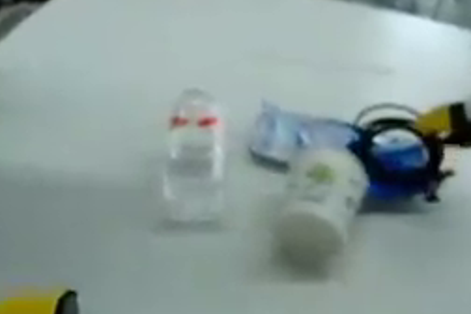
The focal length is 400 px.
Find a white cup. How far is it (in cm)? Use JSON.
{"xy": [328, 178], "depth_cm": 31.8}
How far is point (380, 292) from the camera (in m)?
0.30
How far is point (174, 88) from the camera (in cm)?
51.6
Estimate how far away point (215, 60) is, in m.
0.63
